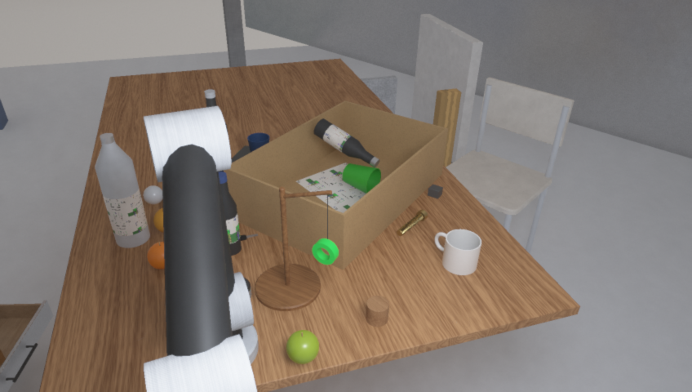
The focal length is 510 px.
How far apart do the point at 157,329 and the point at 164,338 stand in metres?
0.03

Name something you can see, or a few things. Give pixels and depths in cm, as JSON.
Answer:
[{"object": "cup", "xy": [361, 176], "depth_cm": 155.6}, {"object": "cylinder", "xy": [377, 310], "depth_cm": 111.4}, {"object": "bottle", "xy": [343, 142], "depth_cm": 157.5}, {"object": "mug", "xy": [459, 257], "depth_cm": 126.2}]

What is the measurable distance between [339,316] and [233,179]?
1.610 ft

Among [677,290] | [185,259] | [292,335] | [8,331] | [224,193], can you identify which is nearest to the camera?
[185,259]

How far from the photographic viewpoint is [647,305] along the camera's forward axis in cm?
236.4

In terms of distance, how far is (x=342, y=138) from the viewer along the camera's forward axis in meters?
1.58

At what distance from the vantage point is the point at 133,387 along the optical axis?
3.263ft

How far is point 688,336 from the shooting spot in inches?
86.93

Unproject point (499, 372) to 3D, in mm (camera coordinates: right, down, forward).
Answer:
(613, 707, 2028)

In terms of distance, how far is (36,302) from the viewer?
2.31m

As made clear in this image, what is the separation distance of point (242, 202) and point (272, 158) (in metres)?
0.20

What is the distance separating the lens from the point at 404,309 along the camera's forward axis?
1186mm

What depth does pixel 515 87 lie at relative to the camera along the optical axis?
237.6cm

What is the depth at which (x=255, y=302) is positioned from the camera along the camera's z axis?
1.20 metres

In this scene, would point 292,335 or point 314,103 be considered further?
point 314,103

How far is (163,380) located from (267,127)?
1.50m

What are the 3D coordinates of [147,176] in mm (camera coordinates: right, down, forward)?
(-657, -63, 1676)

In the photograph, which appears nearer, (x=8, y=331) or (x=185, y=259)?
(x=185, y=259)
